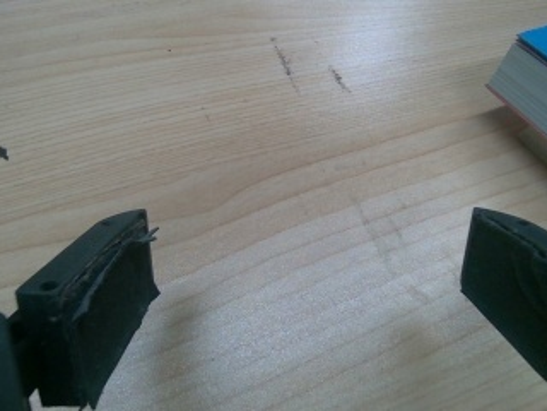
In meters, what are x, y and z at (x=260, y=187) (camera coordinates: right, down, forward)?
(-0.005, -0.007, 0.140)

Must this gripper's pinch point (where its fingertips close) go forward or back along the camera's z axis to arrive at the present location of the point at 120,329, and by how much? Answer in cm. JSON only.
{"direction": "back", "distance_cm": 3.8}

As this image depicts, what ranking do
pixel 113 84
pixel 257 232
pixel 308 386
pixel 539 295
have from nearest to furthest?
pixel 539 295 < pixel 308 386 < pixel 257 232 < pixel 113 84

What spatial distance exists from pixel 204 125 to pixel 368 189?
0.237 ft

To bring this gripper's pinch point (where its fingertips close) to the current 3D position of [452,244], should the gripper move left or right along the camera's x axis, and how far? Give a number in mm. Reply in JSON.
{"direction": "right", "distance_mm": 54}

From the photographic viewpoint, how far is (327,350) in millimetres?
110

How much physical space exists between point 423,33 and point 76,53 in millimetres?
177

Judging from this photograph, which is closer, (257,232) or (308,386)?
(308,386)

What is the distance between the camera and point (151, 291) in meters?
0.091

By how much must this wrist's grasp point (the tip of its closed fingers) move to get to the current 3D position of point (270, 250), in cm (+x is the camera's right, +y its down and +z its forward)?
(-0.9, 0.8, 1.3)

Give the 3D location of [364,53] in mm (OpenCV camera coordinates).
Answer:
(45, -75, 184)

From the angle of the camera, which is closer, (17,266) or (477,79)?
(17,266)

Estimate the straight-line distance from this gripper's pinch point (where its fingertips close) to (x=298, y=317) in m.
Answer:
0.027

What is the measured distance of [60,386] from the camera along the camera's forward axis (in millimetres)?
62

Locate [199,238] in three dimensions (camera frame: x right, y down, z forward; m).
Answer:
(-0.026, 0.012, 0.129)

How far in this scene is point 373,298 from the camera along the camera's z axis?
0.119 m

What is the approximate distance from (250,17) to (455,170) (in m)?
0.131

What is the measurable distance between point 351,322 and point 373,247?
28 millimetres

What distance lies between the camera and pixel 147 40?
187 mm

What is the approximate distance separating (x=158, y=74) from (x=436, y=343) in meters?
0.158

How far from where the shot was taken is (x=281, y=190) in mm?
140

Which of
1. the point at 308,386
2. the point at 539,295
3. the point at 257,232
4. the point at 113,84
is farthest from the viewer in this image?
the point at 113,84

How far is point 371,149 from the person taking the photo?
0.495ft

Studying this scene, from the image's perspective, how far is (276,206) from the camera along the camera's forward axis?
13.6 cm

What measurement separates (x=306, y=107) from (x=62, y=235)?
0.109 m

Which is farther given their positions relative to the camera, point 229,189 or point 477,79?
point 477,79

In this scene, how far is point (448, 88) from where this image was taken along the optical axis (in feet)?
0.564
